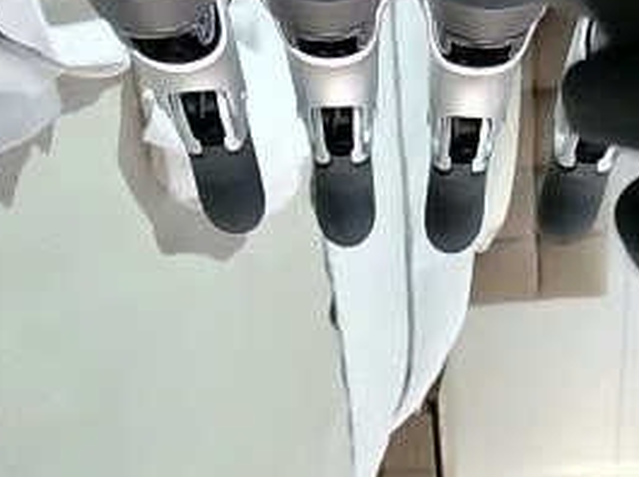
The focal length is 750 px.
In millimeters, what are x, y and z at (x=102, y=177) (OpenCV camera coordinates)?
(-81, -21, 303)

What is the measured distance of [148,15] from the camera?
107mm

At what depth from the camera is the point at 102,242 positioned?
298mm

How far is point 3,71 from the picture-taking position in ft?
0.744

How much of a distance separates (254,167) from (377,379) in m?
0.617

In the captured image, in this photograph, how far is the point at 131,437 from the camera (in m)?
0.299

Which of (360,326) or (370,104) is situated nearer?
(370,104)

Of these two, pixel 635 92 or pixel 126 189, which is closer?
pixel 635 92

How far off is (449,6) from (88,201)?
0.709 ft

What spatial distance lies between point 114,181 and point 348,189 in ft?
0.553

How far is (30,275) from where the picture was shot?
25.8 centimetres

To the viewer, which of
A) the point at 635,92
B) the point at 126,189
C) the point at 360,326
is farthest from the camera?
the point at 360,326

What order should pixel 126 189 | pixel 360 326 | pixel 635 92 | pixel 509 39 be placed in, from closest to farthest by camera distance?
pixel 635 92, pixel 509 39, pixel 126 189, pixel 360 326

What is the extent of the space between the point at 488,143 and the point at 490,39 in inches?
1.27

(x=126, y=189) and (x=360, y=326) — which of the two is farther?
(x=360, y=326)

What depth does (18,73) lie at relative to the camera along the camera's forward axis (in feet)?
0.764

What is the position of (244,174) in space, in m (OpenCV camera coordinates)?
(-0.014, -0.012, 0.159)

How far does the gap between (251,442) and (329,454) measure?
15.3 centimetres

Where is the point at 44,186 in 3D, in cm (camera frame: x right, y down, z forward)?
(-9.1, -1.5, 27.0)

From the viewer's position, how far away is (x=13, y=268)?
25.1cm

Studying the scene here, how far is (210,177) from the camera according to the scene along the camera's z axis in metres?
0.157

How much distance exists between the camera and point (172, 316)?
0.340 m

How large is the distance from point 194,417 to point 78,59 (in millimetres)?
178
